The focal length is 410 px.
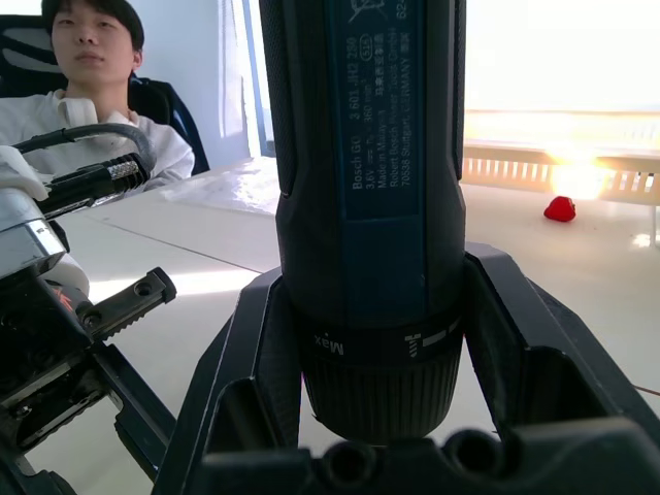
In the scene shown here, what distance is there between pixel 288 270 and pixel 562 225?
47.0cm

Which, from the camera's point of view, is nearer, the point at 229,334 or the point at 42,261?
the point at 229,334

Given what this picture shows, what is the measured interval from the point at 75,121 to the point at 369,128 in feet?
3.16

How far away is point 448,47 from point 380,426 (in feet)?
0.24

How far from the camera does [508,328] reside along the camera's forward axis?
0.06 meters

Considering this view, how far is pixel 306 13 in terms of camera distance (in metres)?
0.06

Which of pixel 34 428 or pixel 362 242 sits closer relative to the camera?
pixel 362 242

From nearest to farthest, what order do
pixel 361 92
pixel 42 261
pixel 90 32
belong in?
1. pixel 361 92
2. pixel 42 261
3. pixel 90 32

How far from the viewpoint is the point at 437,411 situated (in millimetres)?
90

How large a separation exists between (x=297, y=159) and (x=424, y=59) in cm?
2.5

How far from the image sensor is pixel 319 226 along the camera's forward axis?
0.07m

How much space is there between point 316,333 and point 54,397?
0.11m

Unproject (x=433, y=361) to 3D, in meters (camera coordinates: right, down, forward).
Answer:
(0.020, 0.023, 0.078)

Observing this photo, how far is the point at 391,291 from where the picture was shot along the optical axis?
0.230 feet

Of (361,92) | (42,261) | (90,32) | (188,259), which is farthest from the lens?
(90,32)

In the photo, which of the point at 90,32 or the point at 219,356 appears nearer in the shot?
the point at 219,356

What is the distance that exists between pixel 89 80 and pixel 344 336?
99.3 cm

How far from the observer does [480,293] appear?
7.2 centimetres

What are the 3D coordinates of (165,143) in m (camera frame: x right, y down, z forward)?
(-0.406, -0.248, 0.970)

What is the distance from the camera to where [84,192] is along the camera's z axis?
0.14 metres

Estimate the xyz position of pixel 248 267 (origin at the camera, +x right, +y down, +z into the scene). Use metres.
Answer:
(-0.090, 0.023, 0.430)

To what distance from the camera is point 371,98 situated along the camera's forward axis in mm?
61

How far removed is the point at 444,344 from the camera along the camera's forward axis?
0.08 meters
